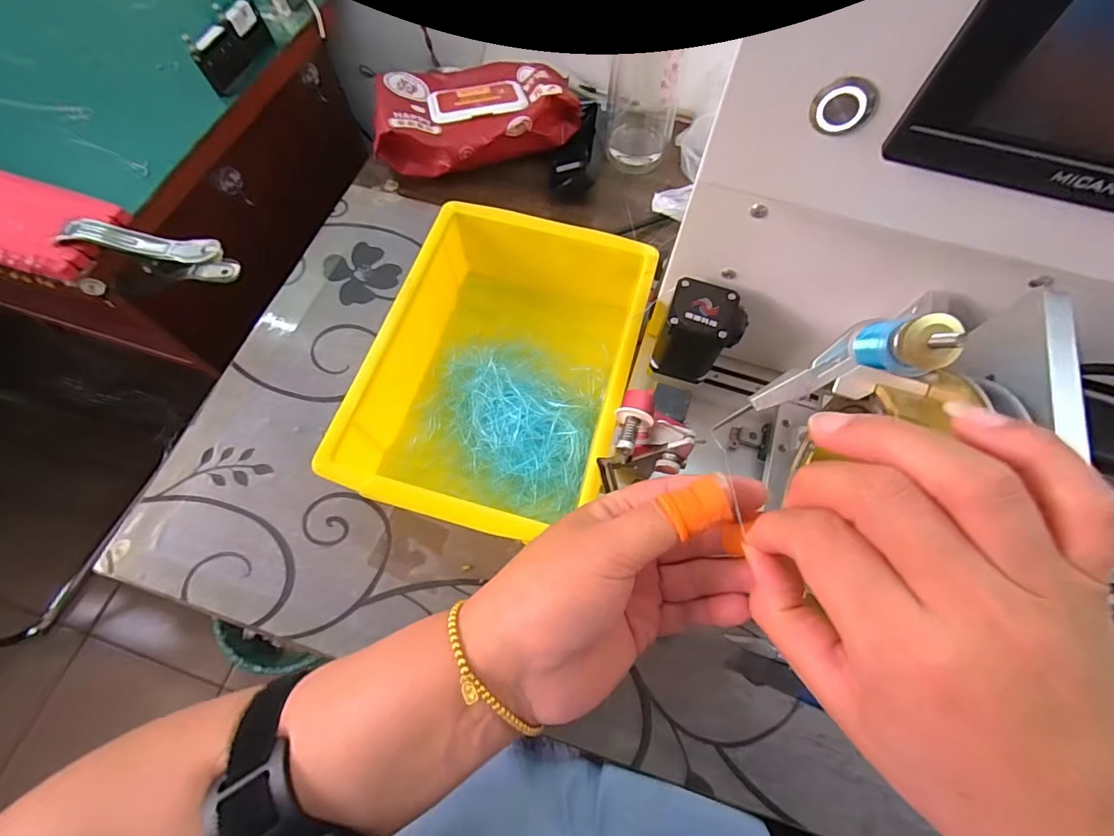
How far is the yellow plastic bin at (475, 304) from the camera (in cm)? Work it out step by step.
Opposite edges: (531, 217), (442, 521)
Actual span ≈ 24.7 cm
Span in pixels = √((531 - 442)² + (521 - 217)²) = 317 px
Focal length ≈ 480 px
Depth = focal length × actual span / span in pixels = 480 × 24.7 / 317 = 37.4 cm
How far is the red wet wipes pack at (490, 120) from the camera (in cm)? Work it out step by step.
Opposite edges: (373, 129), (581, 110)
Actual span ≈ 21.8 cm
Span in pixels = √((581 - 373)² + (129 - 110)²) = 209 px
Depth = focal length × actual span / span in pixels = 480 × 21.8 / 209 = 50.1 cm
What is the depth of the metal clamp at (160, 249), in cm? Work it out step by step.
Opposite edges: (56, 235), (241, 266)
Actual span ≈ 14.3 cm
Span in pixels = √((241 - 56)² + (266 - 235)²) = 188 px
Depth = focal length × actual span / span in pixels = 480 × 14.3 / 188 = 36.5 cm
